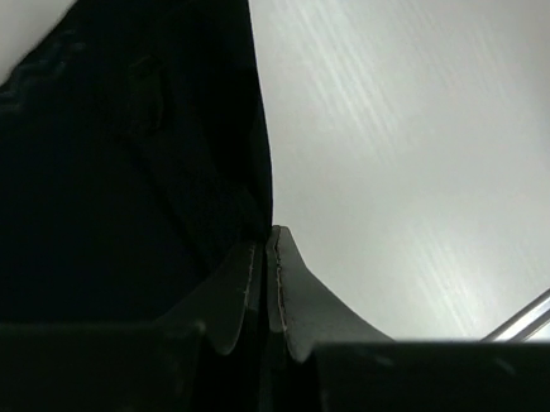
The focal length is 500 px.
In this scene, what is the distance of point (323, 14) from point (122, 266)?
0.527 ft

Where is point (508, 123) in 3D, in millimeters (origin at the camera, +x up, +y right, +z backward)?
(49, 139, -294)

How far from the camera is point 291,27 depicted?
23.8 cm

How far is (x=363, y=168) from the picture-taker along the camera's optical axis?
10.84 inches

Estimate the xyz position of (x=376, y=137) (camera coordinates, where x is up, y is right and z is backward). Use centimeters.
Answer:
(3.8, 5.5, -27.1)

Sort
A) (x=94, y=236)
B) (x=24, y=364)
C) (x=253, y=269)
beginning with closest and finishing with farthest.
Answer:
(x=24, y=364), (x=253, y=269), (x=94, y=236)

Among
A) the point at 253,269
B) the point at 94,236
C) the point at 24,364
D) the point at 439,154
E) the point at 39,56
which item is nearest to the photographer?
the point at 24,364

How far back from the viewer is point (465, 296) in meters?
0.330

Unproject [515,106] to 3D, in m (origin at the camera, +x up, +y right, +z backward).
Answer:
(0.059, 0.142, -0.291)

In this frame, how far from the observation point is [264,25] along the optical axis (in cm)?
23.4

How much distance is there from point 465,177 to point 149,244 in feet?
0.615

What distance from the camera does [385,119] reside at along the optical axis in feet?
0.882

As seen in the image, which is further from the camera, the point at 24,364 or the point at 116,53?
the point at 116,53

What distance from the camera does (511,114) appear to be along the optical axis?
29.2 centimetres

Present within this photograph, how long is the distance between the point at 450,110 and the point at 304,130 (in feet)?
0.290

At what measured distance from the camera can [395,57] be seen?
10.18 inches

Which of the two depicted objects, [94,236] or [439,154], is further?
[439,154]

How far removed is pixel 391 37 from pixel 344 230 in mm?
109

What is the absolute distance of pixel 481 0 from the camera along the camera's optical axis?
262 mm

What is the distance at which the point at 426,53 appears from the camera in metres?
0.263

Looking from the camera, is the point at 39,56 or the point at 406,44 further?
the point at 406,44

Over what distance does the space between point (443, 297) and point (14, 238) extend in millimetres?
253

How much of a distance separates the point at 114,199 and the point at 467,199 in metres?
0.206
